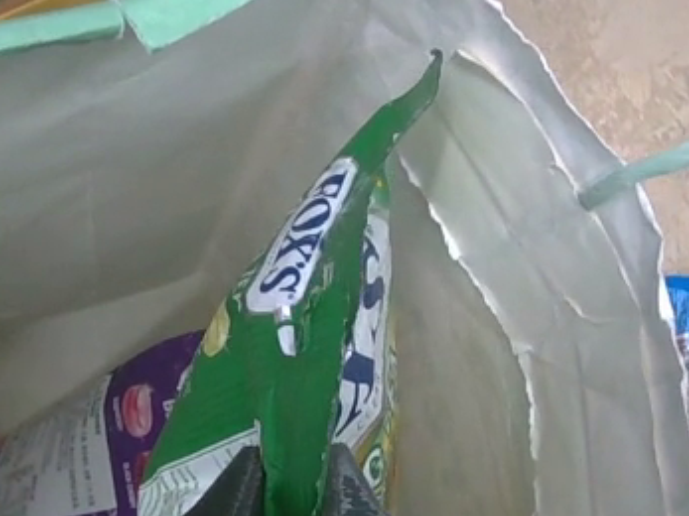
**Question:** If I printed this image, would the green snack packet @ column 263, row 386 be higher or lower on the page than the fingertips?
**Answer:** Higher.

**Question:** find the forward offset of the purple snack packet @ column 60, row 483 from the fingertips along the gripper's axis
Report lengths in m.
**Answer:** 0.061 metres.

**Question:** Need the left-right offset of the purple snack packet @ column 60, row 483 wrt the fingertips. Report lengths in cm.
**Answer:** Left: 8.8 centimetres.

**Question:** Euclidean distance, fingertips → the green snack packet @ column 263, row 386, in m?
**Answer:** 0.023 metres.

